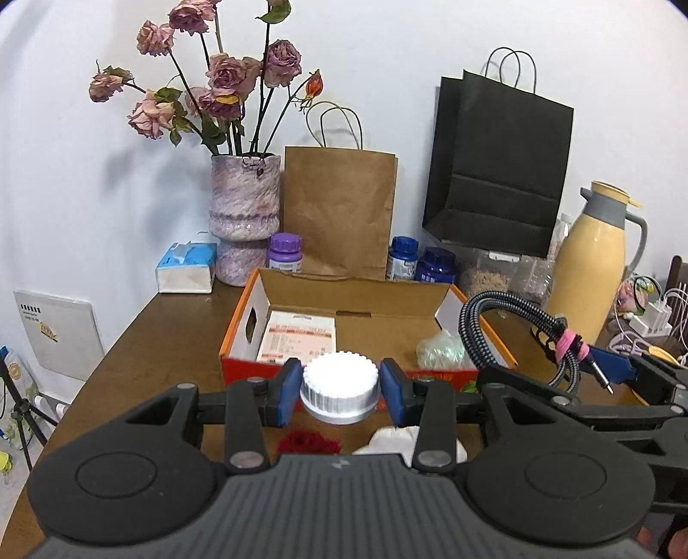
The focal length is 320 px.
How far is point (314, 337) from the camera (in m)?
0.414
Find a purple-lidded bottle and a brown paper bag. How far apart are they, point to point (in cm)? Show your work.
Purple-lidded bottle: at (285, 255), depth ~ 53.9 cm
Brown paper bag: at (338, 193), depth ~ 55.2 cm
Gap across the image ~ 14.3 cm
Depth gap = 55.2 - 53.9 = 1.3 cm
Total distance = sqrt(gap across the image**2 + depth gap**2) = sqrt(14.3**2 + 1.3**2) = 14.4 cm
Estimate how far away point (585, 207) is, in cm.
42.6
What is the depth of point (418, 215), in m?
0.650
